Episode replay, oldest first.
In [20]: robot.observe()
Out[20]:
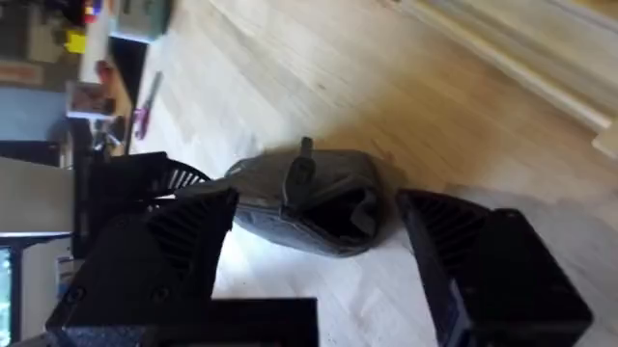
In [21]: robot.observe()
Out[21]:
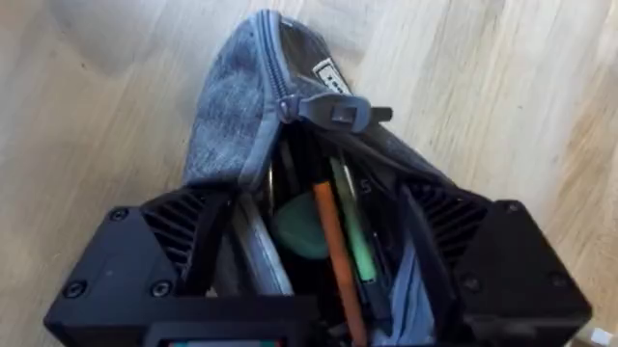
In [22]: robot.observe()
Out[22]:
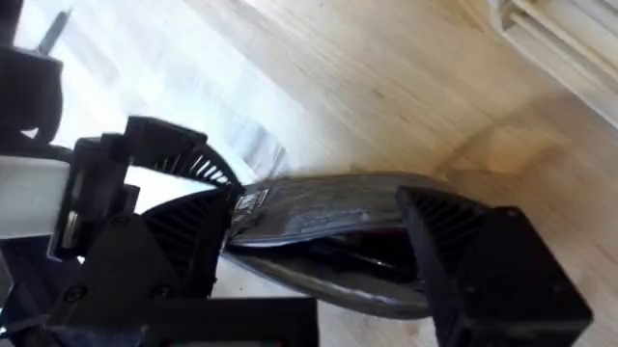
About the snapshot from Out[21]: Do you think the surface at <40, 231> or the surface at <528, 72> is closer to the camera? surface at <40, 231>
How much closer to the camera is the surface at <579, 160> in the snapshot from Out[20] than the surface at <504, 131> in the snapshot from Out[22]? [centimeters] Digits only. 8.6
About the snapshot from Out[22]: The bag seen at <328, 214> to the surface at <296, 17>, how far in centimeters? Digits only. 20.6
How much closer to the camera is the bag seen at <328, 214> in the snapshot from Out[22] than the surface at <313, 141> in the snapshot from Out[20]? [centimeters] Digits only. 8.3
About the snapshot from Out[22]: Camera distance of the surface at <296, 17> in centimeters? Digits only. 34.6
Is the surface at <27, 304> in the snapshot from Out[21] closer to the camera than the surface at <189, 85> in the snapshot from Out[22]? Yep
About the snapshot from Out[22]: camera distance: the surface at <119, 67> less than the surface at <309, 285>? Nope
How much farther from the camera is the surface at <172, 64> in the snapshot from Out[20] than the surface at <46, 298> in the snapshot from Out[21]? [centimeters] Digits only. 46.3
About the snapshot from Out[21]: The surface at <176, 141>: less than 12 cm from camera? Nope
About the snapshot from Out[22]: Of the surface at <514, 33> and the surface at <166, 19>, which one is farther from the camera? surface at <166, 19>
